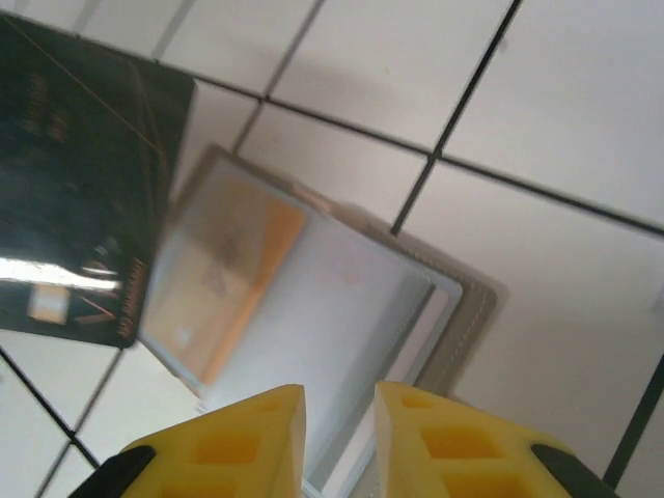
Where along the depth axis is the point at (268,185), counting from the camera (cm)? Looks like 19.4 centimeters.
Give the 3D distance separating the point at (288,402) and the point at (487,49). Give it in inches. I'd say 6.6 inches.
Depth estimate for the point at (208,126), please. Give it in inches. About 8.9 inches from the camera.
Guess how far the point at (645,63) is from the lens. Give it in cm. About 14.9 centimeters from the camera.
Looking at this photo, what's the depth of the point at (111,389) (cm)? The depth is 20.3 centimeters.
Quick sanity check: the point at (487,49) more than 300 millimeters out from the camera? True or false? False.
